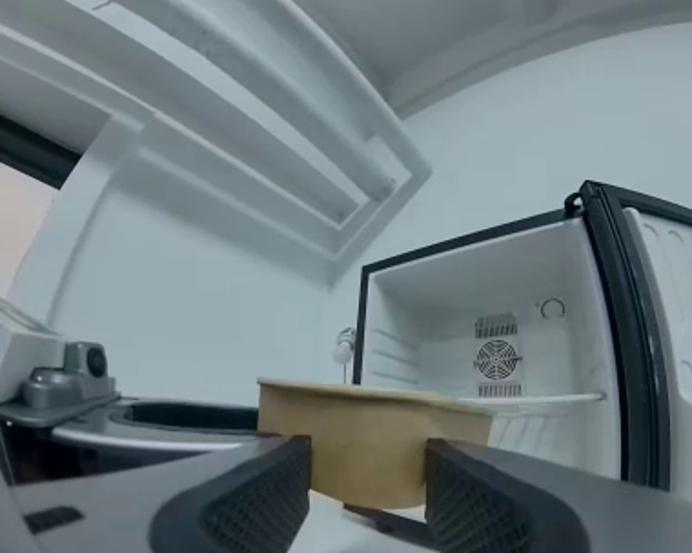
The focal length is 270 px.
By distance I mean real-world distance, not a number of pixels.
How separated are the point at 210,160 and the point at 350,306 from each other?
2.583ft

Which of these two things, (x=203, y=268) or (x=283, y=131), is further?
(x=283, y=131)

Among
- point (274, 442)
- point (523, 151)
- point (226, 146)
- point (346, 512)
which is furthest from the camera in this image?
point (226, 146)

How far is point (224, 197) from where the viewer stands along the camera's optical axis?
1.004 metres

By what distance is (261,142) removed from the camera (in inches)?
41.91

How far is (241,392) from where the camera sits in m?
0.835

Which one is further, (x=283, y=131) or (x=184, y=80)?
(x=283, y=131)

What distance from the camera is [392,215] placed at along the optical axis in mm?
1150

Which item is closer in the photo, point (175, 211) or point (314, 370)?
point (175, 211)

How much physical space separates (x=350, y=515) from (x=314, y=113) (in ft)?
3.739

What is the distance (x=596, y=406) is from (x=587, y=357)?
109 millimetres

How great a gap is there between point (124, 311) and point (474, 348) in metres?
0.916

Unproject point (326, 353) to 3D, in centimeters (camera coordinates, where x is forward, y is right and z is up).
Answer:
(107.2, -7.9, -30.8)

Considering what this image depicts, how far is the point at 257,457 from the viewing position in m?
0.082

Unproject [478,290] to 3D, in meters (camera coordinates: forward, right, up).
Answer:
(0.534, 0.274, -0.024)

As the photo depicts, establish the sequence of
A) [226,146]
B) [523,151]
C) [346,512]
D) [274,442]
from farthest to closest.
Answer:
1. [226,146]
2. [523,151]
3. [346,512]
4. [274,442]

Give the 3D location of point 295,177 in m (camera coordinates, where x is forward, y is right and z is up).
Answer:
(1.211, -0.225, 0.443)

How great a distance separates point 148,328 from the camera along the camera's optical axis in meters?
0.708

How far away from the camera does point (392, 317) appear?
1.828 ft

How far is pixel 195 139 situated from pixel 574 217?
1187 millimetres

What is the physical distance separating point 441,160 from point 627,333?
103.8 cm

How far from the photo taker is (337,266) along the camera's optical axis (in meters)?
1.259

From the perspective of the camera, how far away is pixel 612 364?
0.221m
